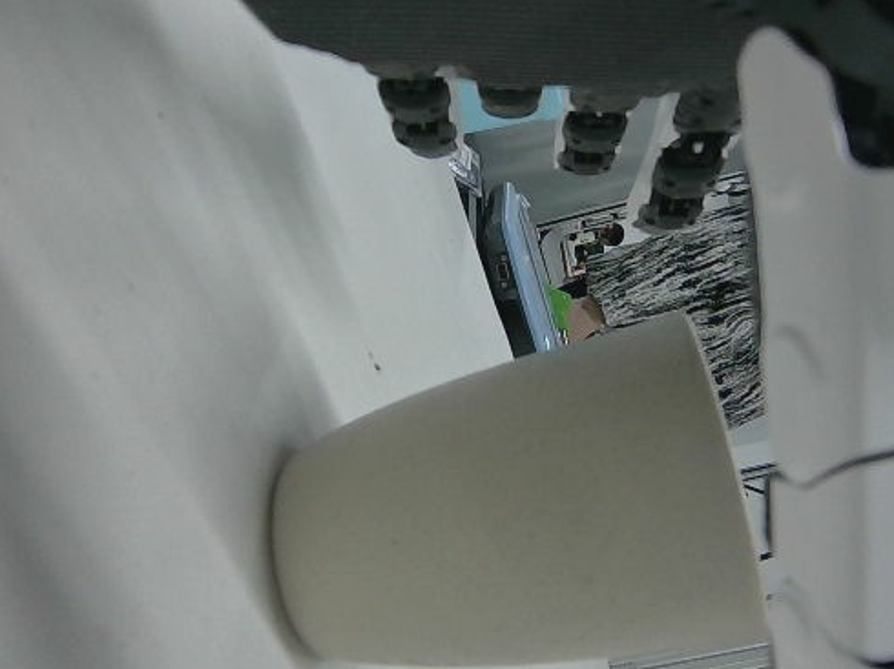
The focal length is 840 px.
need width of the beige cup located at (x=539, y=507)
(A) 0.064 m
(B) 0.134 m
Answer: A
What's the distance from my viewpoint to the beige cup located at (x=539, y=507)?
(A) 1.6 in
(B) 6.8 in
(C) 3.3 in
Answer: B
